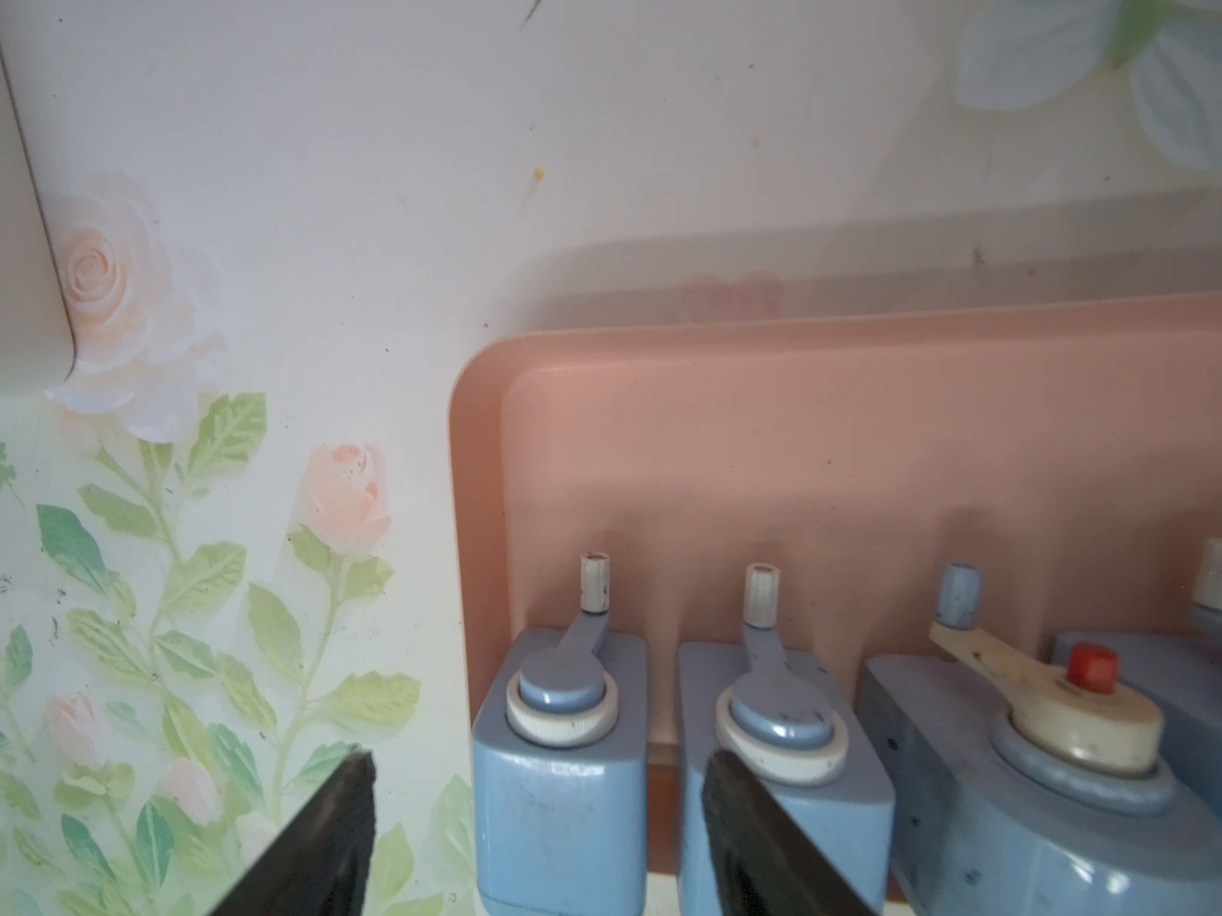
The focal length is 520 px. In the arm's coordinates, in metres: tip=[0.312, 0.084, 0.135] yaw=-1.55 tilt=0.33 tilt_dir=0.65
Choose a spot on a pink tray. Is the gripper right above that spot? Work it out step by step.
Pink tray: at (1050, 445)
Where the gripper would land: (597, 564)
Offset right in the image ≈ 0.152 m
Offset up in the image ≈ 0.046 m
Image right, in the arm's axes = (cos(yaw), sin(yaw)) = (cos(-1.55), sin(-1.55)) = (0.021, -1.000)
Image up, in the arm's axes = (-sin(yaw), cos(yaw)) = (1.000, 0.021)
Move = offset right × image right + offset up × image up = 0.152 × (0.021, -1.000) + 0.046 × (1.000, 0.021) = (0.049, -0.151) m
Target = tip + move = (0.312, 0.084) + (0.049, -0.151) = (0.361, -0.067) m
Length of the move = √(0.049² + (-0.151)²) = 0.159 m
Lined up (within 0.02 m)? 0.159 ≥ 0.02, so no
